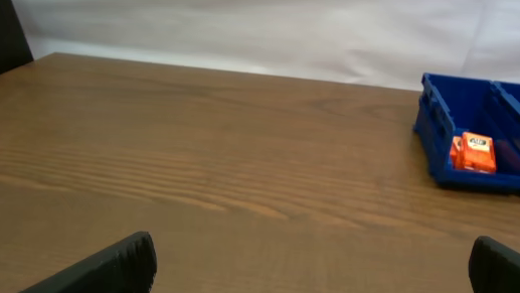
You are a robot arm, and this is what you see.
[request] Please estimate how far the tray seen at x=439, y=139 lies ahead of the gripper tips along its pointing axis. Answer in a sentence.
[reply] The forward distance from the fingertips along the gripper's axis to the tray seen at x=439, y=139 is 274 mm.
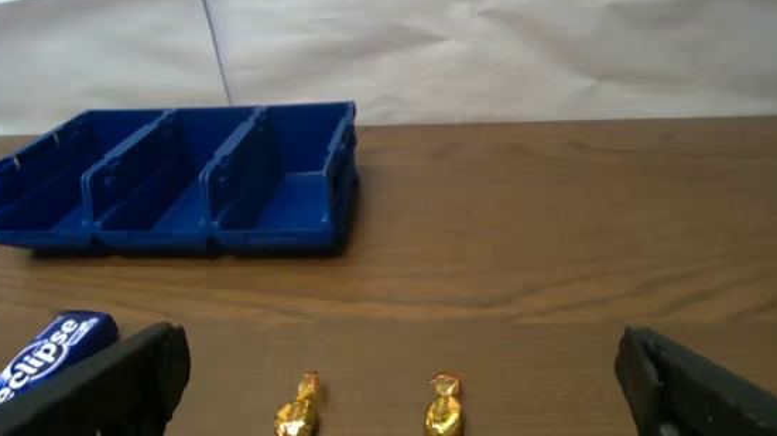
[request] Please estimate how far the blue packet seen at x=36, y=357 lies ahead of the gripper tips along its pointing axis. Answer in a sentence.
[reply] The forward distance from the fingertips along the gripper's axis to the blue packet seen at x=36, y=357 is 117 mm.
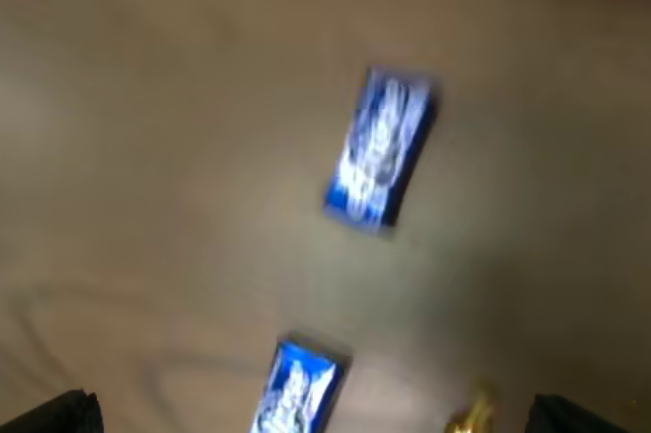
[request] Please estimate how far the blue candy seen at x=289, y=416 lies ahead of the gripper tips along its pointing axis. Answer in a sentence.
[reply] The forward distance from the fingertips along the gripper's axis to the blue candy seen at x=289, y=416 is 100 mm.
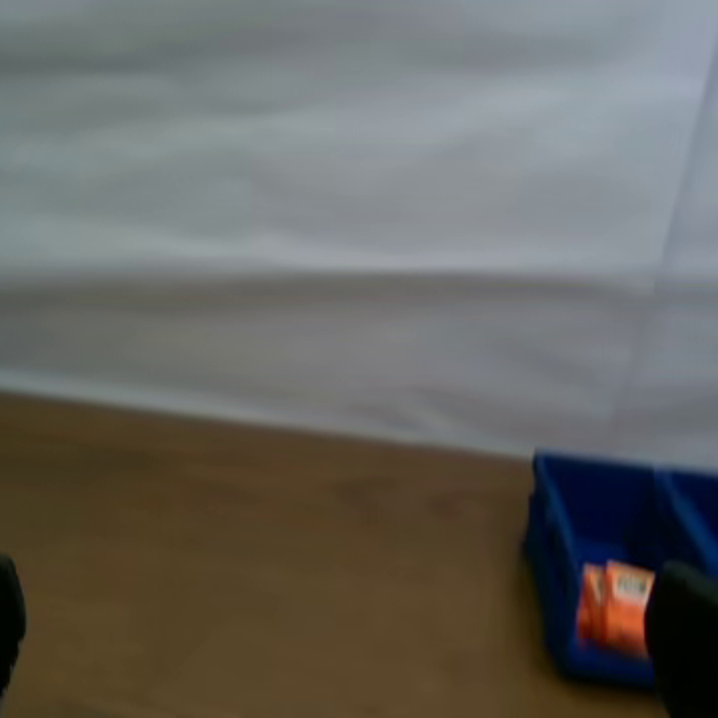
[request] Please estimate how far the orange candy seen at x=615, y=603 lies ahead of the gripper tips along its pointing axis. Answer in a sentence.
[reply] The forward distance from the fingertips along the gripper's axis to the orange candy seen at x=615, y=603 is 249 mm.
